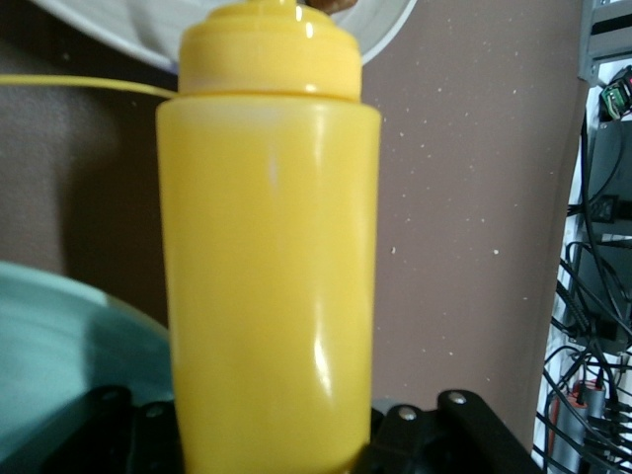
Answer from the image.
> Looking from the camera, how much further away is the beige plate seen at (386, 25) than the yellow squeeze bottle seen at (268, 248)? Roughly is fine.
0.08 m
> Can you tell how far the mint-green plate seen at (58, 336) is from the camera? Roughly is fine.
0.10 m
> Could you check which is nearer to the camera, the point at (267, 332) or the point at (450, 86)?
The point at (267, 332)
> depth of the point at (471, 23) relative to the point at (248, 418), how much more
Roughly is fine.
0.15 m
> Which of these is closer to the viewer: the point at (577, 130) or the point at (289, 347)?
The point at (289, 347)
